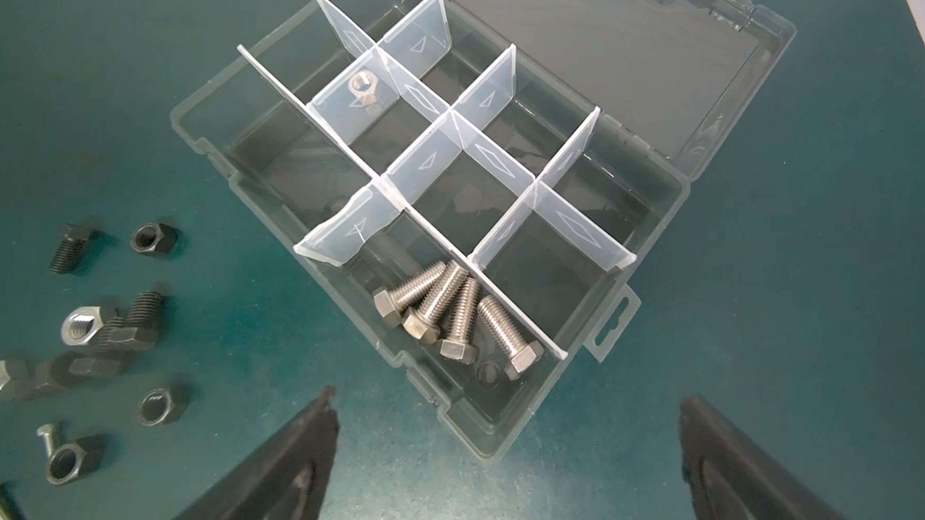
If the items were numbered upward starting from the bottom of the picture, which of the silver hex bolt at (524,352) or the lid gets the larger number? the lid
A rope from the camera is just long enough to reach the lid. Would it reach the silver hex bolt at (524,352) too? yes
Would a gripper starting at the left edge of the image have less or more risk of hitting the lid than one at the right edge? less
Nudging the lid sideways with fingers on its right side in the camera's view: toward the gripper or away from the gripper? toward the gripper
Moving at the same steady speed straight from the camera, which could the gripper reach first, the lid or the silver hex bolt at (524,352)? the silver hex bolt
